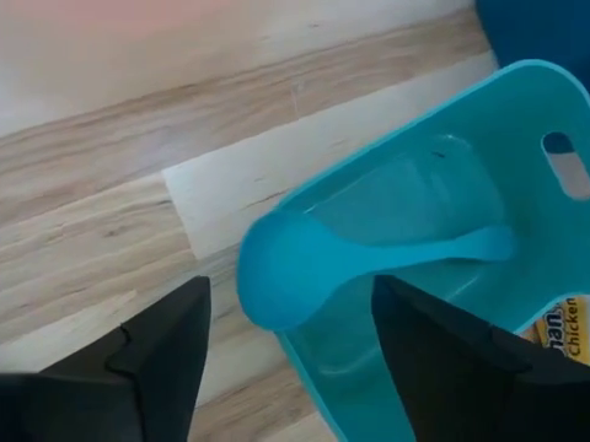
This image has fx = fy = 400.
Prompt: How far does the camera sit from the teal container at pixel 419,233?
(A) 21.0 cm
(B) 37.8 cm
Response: A

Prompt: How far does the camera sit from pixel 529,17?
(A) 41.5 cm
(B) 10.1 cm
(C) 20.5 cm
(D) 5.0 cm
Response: C

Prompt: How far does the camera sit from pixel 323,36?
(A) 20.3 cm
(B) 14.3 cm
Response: A

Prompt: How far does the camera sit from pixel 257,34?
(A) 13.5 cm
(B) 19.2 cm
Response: B

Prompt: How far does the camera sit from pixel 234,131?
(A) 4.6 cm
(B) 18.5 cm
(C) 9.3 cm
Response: B

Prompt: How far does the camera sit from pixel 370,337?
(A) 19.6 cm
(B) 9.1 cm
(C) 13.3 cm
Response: A

